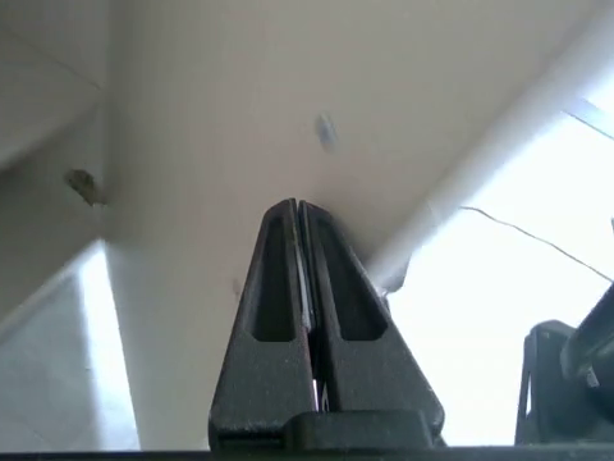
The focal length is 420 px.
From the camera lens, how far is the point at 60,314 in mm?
692

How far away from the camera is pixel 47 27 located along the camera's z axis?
449 millimetres

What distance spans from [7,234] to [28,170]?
0.109 m

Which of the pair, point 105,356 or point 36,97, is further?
point 105,356

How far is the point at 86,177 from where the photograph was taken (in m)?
0.580

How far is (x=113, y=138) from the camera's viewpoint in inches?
20.09

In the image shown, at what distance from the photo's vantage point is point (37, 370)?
0.628 m

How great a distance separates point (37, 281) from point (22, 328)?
13.0 cm

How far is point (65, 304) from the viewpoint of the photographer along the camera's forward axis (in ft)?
2.318

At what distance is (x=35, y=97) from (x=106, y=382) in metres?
0.460

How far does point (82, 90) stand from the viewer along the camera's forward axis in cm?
47.9

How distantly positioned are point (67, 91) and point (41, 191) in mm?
266

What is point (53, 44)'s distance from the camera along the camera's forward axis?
463 mm

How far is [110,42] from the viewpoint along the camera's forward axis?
1.461 ft

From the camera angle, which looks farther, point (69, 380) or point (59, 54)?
point (69, 380)

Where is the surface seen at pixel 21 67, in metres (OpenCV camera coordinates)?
(-0.337, -0.193, 0.458)

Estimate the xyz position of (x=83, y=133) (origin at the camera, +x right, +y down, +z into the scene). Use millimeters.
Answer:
(-299, -130, 530)

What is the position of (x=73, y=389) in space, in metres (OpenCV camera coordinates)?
(-0.379, 0.259, 0.634)

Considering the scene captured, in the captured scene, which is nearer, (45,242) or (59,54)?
(59,54)

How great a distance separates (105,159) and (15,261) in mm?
222

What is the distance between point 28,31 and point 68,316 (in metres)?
0.464
